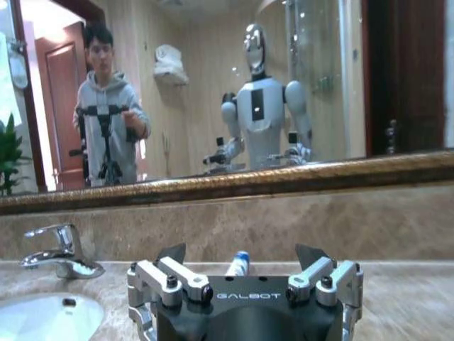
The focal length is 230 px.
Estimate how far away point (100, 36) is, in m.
1.561
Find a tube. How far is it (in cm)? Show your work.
Pixel: (238, 263)
Edges: (230, 263), (249, 263)
Size in the image = 249 - 230 = 19 px
Real size ≈ 4.5 cm
Depth = focal length * real size / size in the image = 230 * 4.5 / 19 = 54.5 cm
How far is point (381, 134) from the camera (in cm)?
149.9
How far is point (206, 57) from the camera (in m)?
3.180
